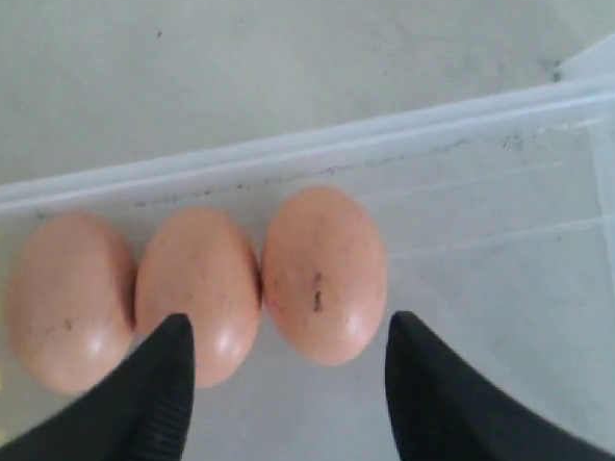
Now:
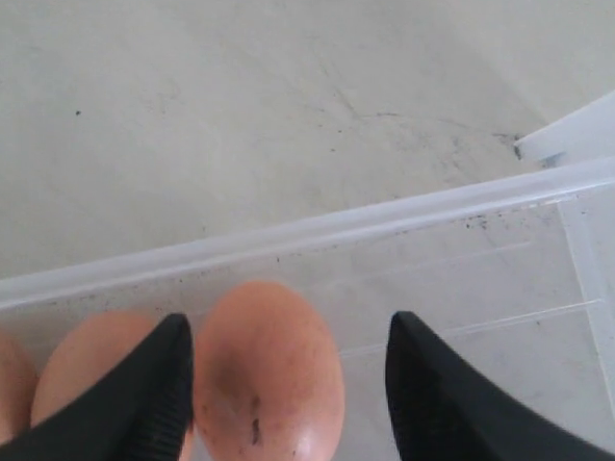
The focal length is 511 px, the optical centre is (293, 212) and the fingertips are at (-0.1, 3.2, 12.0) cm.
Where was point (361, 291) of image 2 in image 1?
[405, 202]
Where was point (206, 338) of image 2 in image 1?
[277, 226]
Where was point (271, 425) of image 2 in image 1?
[330, 297]
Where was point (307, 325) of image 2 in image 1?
[359, 222]
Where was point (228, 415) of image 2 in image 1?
[295, 288]
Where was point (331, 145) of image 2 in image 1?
[385, 68]
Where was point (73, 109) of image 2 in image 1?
[155, 30]
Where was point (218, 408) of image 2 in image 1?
[286, 282]
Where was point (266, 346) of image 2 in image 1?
[326, 233]
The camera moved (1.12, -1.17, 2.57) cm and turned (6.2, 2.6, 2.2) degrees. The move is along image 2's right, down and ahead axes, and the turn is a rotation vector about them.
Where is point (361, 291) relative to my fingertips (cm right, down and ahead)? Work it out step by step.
Match in image 1: (405, 202)
Lens distortion: small
With the camera's turn undone = (405, 202) rotated by (-6.2, -2.6, -2.2) degrees = (382, 253)
Parallax in y = 253 - 291 = -38 px
Pixels from centre = 253 - 212 = 41 px
Depth = (focal length * move down - pixels from centre * move ahead) / parallax = (511 * (-1.17) - 41 * 2.57) / (-38) = (-597.87 - 105.37) / (-38) = -703.24 / (-38) = 18.5 cm
Right of the camera = (x - centre x) * depth / focal length = (361 - 293) * 18.5 / 511 = 2.5 cm
Down from the camera = (y - centre y) * depth / focal length = (291 - 212) * 18.5 / 511 = 2.9 cm
From the fingertips = (right, down, depth) - fingertips = (2.5, 2.9, 18.5) - (-0.1, 3.2, 12.0) = (2.6, -0.3, 6.5) cm
Would closing now pinch that exact spot? no
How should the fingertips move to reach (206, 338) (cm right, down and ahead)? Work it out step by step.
Match in image 1: (277, 226)
Lens distortion: small
With the camera's turn undone = (277, 226) rotated by (-6.2, -2.6, -2.2) degrees = (255, 283)
Parallax in y = 283 - 338 = -55 px
Pixels from centre = 283 - 212 = 71 px
Depth = (focal length * move down - pixels from centre * move ahead) / parallax = (511 * (-1.17) - 71 * 2.57) / (-55) = (-597.87 - 182.47) / (-55) = -780.34 / (-55) = 14.2 cm
Right of the camera = (x - centre x) * depth / focal length = (206 - 293) * 14.2 / 511 = -2.4 cm
Down from the camera = (y - centre y) * depth / focal length = (338 - 212) * 14.2 / 511 = 3.5 cm
From the fingertips = (right, down, depth) - fingertips = (-2.4, 3.5, 14.2) - (-0.1, 3.2, 12.0) = (-2.3, 0.3, 2.2) cm
Would closing now pinch that exact spot? no
